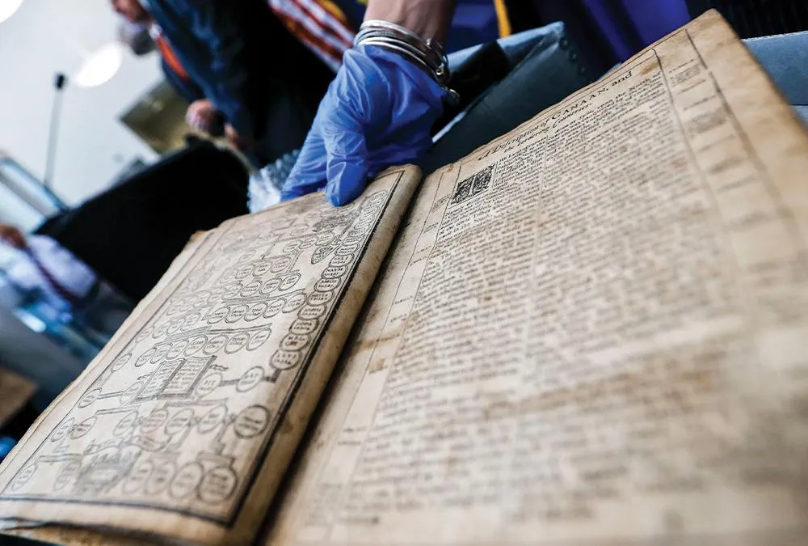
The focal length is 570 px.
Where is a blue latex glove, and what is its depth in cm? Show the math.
Position in the image: (365, 124)
Edges: (284, 199), (417, 68)
Span in pixels = sqrt((417 - 284)^2 + (199 - 68)^2) = 187 px
Physical span: about 13.2 cm
Depth = focal length * physical span / span in pixels = 570 * 13.2 / 187 = 40.2 cm
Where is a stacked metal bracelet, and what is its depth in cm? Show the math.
Position in the image: (409, 48)
Edges: (363, 23), (459, 97)
Span in pixels = sqrt((459 - 363)^2 + (97 - 23)^2) = 121 px
Physical span: about 8.5 cm
Depth = focal length * physical span / span in pixels = 570 * 8.5 / 121 = 40.0 cm
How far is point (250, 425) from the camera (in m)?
0.26
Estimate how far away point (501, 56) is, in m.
0.45
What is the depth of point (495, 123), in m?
0.44
